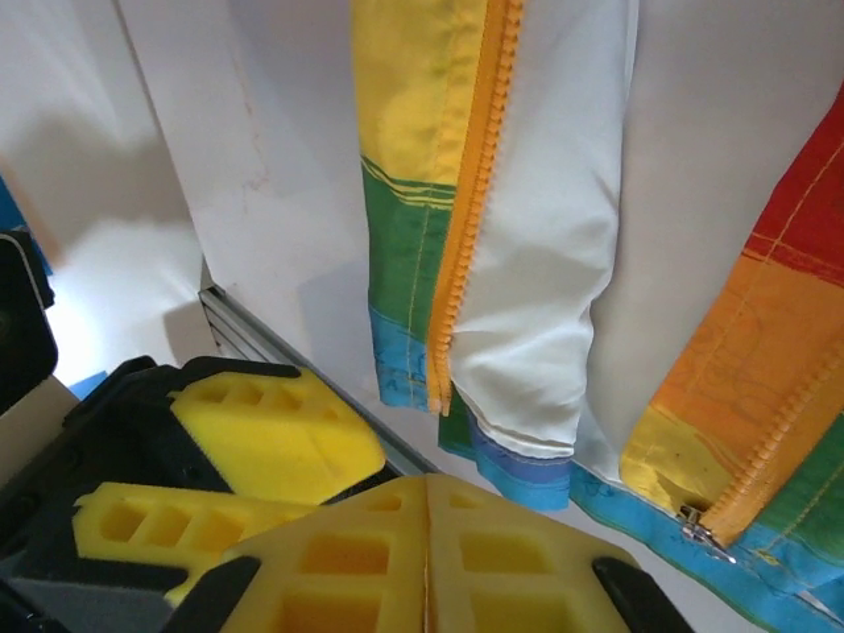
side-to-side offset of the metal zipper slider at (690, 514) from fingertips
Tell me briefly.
About 0.084m to the right, I think.

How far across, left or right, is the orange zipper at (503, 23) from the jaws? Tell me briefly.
0.018m to the right, approximately.

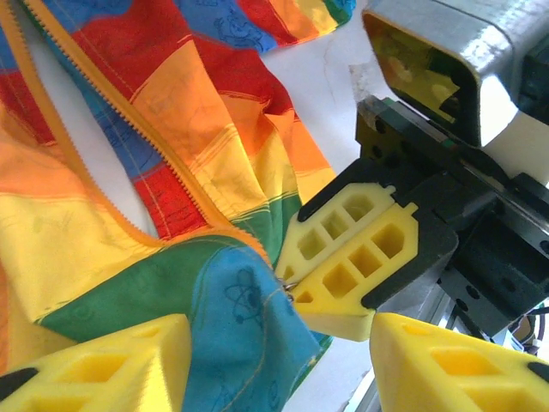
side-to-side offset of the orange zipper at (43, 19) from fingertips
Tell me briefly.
About 0.152m to the left, I think.

